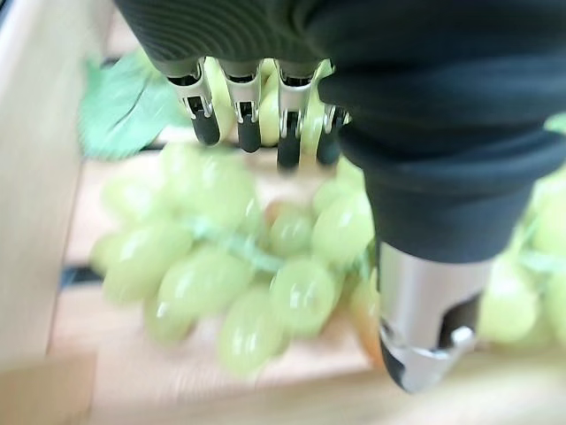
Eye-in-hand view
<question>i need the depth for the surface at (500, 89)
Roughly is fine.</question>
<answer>4 cm</answer>
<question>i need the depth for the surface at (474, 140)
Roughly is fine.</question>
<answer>5 cm</answer>
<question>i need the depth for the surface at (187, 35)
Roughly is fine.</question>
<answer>8 cm</answer>
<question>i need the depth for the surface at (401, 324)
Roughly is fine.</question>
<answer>7 cm</answer>
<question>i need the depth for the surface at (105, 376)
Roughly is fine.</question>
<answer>14 cm</answer>
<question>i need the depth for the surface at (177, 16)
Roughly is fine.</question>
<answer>7 cm</answer>
